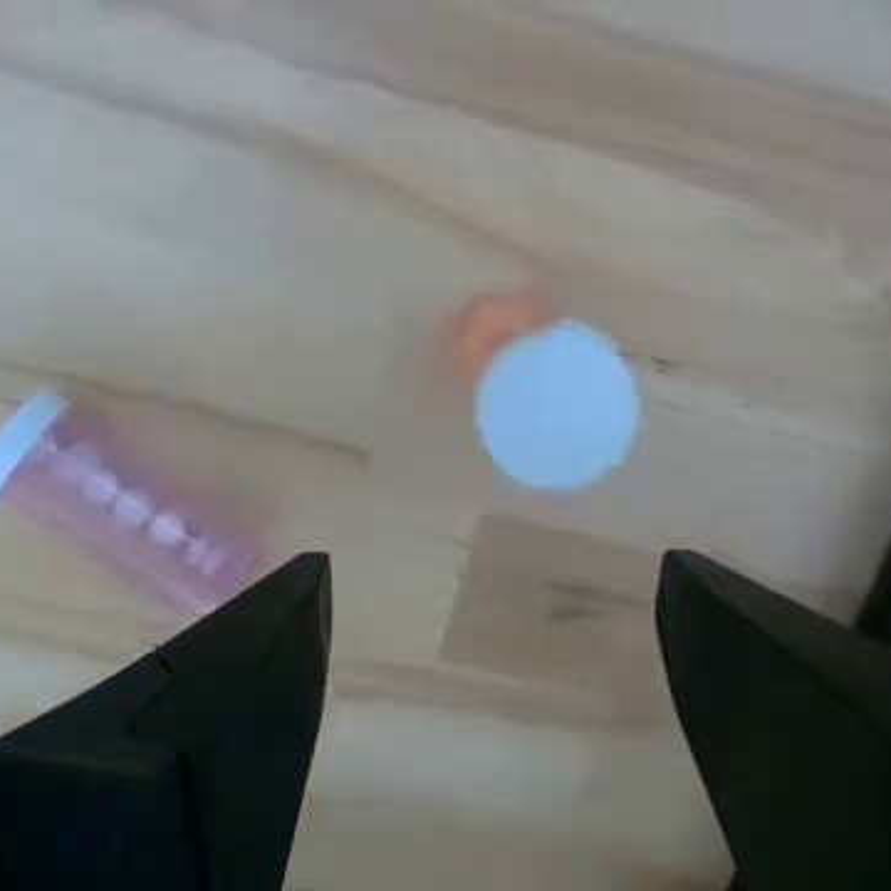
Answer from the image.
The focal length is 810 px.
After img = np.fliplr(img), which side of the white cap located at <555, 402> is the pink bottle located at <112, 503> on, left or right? right
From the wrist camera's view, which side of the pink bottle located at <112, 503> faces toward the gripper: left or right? right
